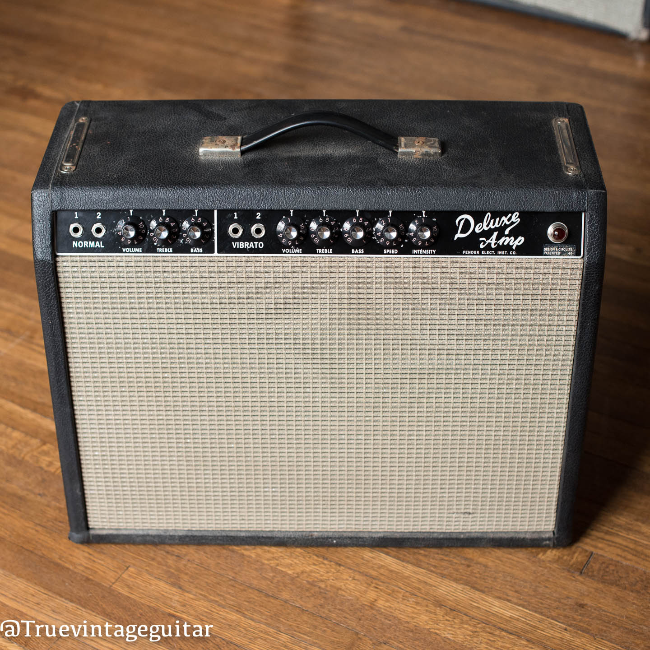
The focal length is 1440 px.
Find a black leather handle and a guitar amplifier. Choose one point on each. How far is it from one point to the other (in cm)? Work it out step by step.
Black leather handle: pixel (320, 121), depth ≈ 147.7 cm
Guitar amplifier: pixel (320, 318), depth ≈ 149.6 cm
Difference in the image plane ≈ 20.2 cm
Depth difference = 149.6 − 147.7 = 1.9 cm
Total distance = √(difference in the image plane² + depth difference²) = √(20.2² + 1.9²) = 20.3 cm
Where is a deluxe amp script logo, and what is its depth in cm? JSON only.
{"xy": [488, 226], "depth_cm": 145.7}
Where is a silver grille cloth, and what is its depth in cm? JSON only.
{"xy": [322, 392], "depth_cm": 154.0}
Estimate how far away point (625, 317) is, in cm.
201.8
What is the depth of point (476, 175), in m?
1.471
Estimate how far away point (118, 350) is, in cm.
152.1
